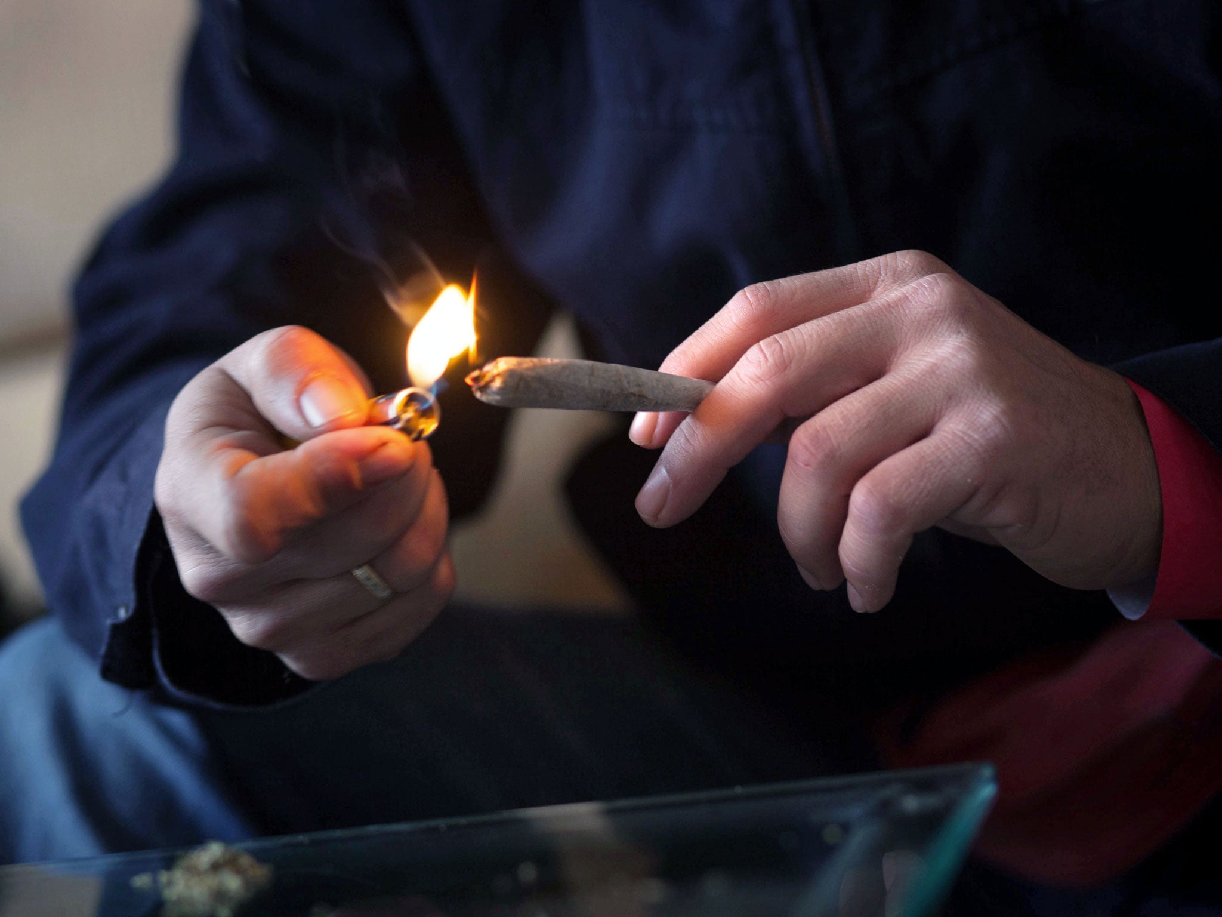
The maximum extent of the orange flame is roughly 1.5 in.
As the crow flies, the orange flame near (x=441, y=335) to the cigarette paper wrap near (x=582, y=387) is 2.2 in.
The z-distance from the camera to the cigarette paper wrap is 11.8 in.
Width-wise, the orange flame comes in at 0.8 in.
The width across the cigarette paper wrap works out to 0.6 in.
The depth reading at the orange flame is 12.9 in.
